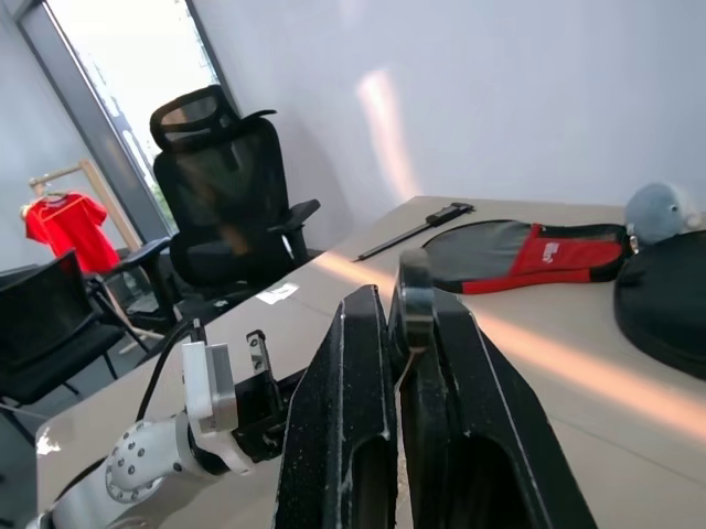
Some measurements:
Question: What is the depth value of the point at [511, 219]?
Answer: approx. 25.8 inches

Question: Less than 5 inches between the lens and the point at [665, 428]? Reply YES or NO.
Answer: NO

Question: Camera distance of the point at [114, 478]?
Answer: approx. 11.8 inches

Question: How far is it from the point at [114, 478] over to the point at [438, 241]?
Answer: approx. 20.5 inches

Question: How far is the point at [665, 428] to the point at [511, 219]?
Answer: approx. 15.1 inches

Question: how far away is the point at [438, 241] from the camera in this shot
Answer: approx. 26.9 inches

